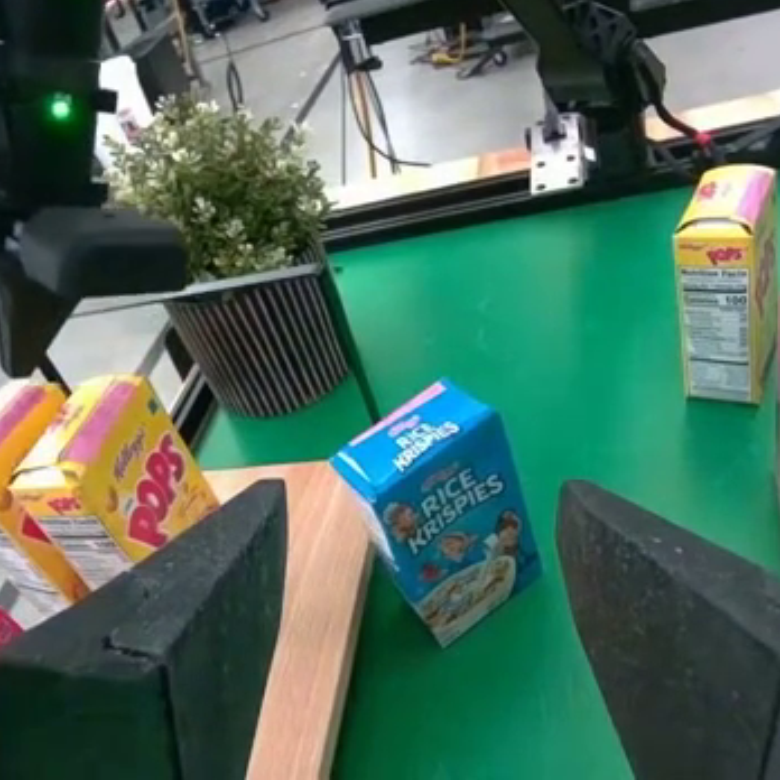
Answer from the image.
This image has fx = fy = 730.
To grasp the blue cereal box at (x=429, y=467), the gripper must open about 8 cm.
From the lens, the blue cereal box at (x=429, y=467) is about 32 cm away.
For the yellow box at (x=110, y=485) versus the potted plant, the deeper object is the potted plant.
